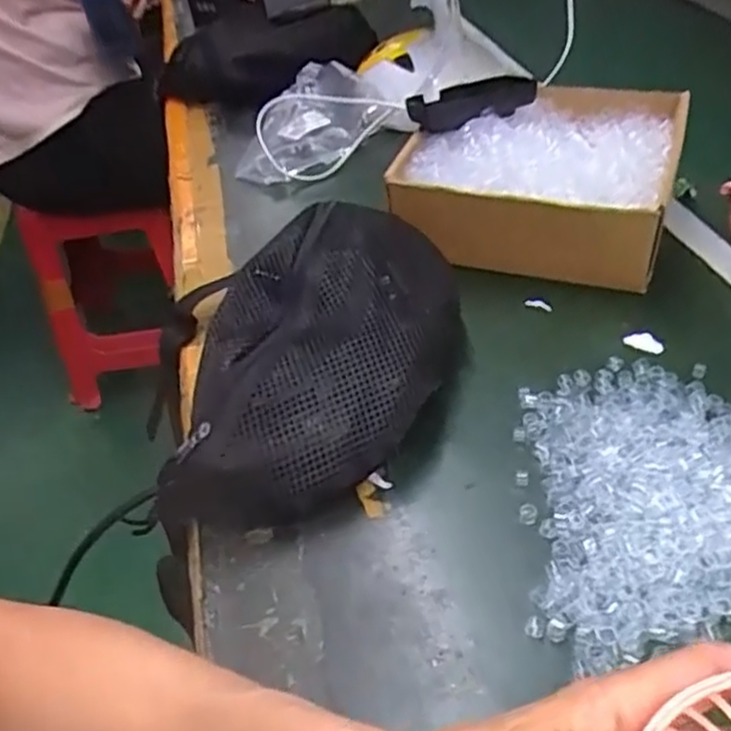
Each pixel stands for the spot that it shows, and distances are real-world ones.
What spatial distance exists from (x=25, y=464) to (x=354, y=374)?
1422 millimetres

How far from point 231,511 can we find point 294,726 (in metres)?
0.157

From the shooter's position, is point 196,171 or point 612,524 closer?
point 612,524

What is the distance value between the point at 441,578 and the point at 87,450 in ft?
4.288

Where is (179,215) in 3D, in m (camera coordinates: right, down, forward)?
(-0.173, -0.140, 0.670)

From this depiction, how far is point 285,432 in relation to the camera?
1.293 feet

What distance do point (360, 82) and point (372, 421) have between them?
1.617ft

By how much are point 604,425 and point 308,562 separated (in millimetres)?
190

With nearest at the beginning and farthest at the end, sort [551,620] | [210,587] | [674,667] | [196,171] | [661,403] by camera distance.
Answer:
1. [674,667]
2. [551,620]
3. [210,587]
4. [661,403]
5. [196,171]

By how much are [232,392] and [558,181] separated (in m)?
0.296

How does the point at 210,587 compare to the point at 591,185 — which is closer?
the point at 210,587

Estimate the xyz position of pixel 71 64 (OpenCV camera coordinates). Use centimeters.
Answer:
(-45.7, -46.7, 111.6)

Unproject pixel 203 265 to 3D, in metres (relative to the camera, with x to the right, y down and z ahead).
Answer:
(-0.140, -0.086, 0.619)

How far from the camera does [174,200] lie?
2.318ft

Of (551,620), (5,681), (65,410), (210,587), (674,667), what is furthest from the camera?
(65,410)

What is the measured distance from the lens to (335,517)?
410 mm

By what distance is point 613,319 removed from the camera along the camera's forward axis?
0.512 m

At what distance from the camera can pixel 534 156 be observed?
546 millimetres

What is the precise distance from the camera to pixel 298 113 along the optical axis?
779 mm

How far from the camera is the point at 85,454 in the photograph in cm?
152.9

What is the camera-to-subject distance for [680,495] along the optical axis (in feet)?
1.228

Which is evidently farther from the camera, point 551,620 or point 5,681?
point 551,620

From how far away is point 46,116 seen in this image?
1.216m
